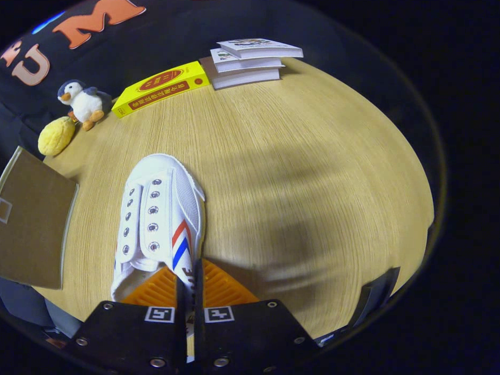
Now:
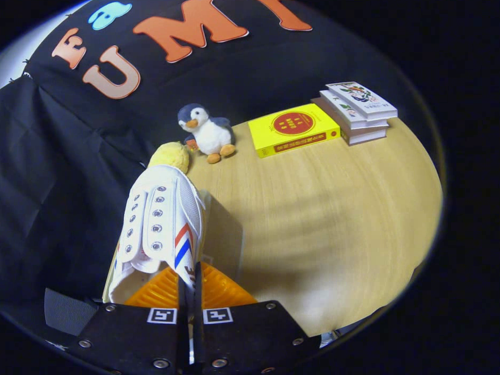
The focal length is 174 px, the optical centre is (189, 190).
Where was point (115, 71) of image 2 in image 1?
[33, 63]
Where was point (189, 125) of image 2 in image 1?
[63, 98]
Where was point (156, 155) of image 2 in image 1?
[44, 129]
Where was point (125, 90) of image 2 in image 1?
[38, 77]
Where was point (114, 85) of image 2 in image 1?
[31, 74]
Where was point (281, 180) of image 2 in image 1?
[122, 135]
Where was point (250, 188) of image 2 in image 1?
[98, 148]
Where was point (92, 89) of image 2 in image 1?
[17, 80]
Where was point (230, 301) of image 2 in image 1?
on the gripper
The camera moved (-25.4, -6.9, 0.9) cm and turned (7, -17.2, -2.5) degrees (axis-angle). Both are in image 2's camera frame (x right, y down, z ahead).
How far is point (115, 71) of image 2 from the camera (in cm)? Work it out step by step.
In image 1: (33, 63)
Lens distortion: too large to triangulate
Depth ~ 56.0 cm
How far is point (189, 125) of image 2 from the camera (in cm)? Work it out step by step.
In image 1: (63, 98)
Lens distortion: too large to triangulate
Depth ~ 49.7 cm
